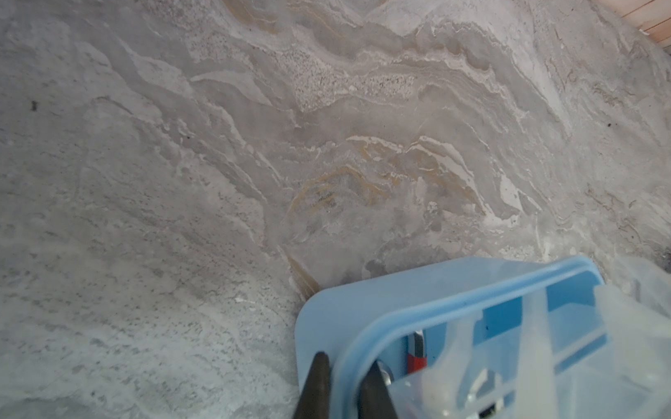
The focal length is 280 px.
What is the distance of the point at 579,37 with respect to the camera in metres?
0.29

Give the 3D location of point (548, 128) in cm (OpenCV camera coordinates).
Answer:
(20.6, -7.3, 26.0)

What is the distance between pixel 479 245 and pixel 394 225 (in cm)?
8.3

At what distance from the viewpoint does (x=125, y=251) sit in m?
0.12

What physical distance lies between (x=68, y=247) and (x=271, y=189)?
8.5cm

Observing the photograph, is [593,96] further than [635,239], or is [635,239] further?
[635,239]

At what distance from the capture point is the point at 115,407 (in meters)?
0.12

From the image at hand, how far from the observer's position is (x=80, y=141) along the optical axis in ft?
0.39

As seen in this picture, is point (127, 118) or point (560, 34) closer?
point (127, 118)

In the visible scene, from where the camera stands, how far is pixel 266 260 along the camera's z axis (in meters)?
0.15

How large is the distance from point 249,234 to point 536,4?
32.9cm

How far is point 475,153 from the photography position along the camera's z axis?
216 mm

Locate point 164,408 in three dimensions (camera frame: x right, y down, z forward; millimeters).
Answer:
(-76, 83, 126)

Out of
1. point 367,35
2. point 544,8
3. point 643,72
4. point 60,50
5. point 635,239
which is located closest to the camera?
point 60,50

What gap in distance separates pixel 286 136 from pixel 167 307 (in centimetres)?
9.6

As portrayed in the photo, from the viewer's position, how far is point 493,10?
0.765 feet

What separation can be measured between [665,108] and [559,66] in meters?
0.27

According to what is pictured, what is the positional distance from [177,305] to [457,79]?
22.9 cm

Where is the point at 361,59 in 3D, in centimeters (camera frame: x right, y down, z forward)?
(1.6, -8.9, 17.6)

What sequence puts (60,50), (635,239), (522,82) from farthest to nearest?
(635,239)
(522,82)
(60,50)

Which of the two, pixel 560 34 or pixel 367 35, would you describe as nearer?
pixel 367 35

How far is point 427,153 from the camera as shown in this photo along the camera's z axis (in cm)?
19.6

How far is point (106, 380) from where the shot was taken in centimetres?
11.8
